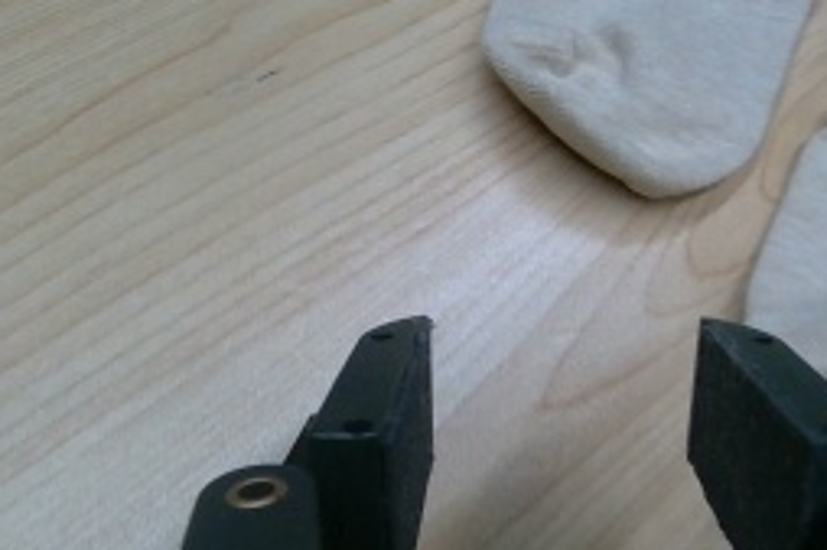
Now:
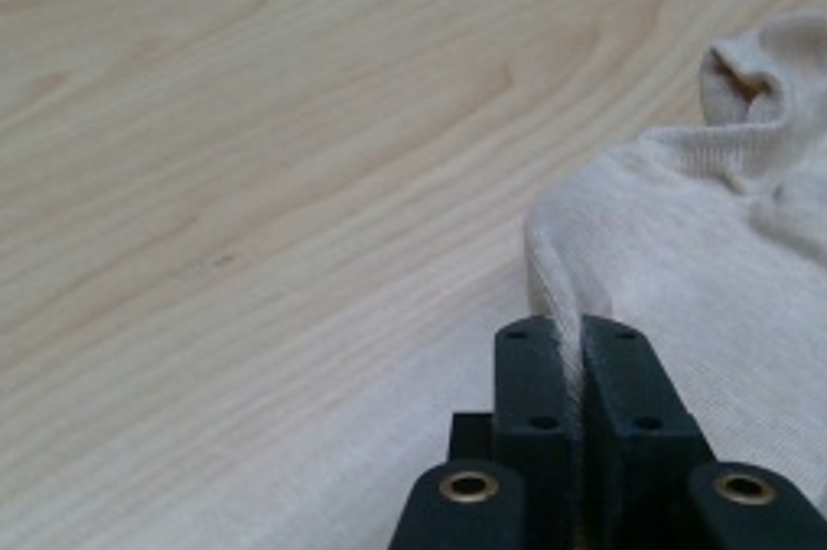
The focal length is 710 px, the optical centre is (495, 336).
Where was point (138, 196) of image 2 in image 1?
[155, 5]
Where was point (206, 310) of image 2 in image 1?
[254, 131]
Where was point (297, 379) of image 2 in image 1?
[374, 205]
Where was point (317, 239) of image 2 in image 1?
[377, 49]
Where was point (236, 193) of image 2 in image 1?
[273, 0]
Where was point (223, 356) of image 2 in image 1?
[281, 181]
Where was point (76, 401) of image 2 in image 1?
[109, 235]
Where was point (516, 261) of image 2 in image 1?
hidden
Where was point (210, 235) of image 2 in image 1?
[247, 47]
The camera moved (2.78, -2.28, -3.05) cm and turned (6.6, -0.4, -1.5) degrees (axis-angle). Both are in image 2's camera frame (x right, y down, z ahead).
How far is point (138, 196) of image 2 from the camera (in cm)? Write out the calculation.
Same point in image 1: (155, 5)
Lens distortion: small
With the camera's turn undone = (155, 5) rotated by (-6.6, 0.4, 1.5) degrees = (184, 93)
Parallax in y = 93 − 196 = -103 px
Pixels from centre = 93 − 336 = -243 px
Depth = (focal length × move down − pixels from centre × move ahead) ÷ parallax = (710 × (-2.28) − (-243) × (-3.05)) ÷ (-103) = (-1618.8 − 741.15) ÷ (-103) = -2359.95 ÷ (-103) = 22.9 cm
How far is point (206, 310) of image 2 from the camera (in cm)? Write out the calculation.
Same point in image 1: (254, 131)
Lens distortion: small
With the camera's turn undone = (254, 131) rotated by (-6.6, 0.4, 1.5) degrees = (270, 212)
Parallax in y = 212 − 310 = -98 px
Pixels from centre = 212 − 336 = -124 px
Depth = (focal length × move down − pixels from centre × move ahead) ÷ parallax = (710 × (-2.28) − (-124) × (-3.05)) ÷ (-98) = (-1618.8 − 378.2) ÷ (-98) = -1997 ÷ (-98) = 20.4 cm
